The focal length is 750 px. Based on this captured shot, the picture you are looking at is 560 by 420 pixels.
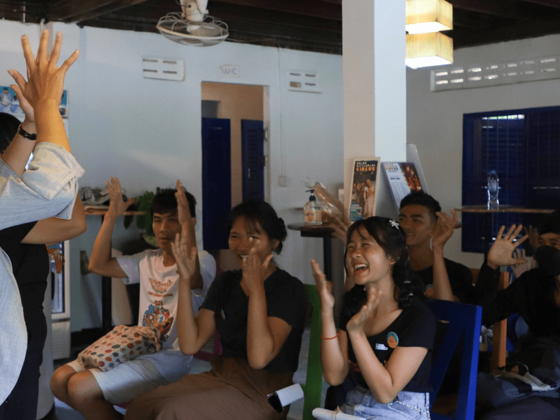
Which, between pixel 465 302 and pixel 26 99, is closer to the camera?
pixel 26 99

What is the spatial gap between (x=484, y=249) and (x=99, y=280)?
3608mm

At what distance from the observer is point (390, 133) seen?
3474 mm

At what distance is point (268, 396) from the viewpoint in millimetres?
2581

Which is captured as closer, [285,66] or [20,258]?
[20,258]

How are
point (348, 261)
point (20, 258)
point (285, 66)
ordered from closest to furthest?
point (20, 258)
point (348, 261)
point (285, 66)

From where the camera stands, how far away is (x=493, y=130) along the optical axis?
7.34m

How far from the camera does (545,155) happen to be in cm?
697

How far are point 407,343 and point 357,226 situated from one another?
389 millimetres

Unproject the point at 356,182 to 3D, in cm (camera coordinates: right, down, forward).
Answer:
(35, -12, 345)

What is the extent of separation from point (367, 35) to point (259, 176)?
4024mm

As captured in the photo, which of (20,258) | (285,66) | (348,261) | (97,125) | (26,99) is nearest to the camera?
(26,99)

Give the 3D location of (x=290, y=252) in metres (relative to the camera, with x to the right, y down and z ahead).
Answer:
(0.10, 0.42, 7.39)

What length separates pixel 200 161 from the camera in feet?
22.0

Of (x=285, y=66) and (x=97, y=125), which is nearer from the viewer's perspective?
(x=97, y=125)

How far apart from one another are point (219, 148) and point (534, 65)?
9.94 feet

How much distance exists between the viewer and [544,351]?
8.50 ft

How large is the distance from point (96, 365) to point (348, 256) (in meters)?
1.24

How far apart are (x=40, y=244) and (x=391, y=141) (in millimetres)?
1937

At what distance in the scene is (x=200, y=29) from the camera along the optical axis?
449 centimetres

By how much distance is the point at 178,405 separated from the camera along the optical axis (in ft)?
8.15

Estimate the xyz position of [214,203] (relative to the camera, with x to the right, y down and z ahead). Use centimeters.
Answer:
(-63, -6, 719)

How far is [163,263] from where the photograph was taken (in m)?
3.24
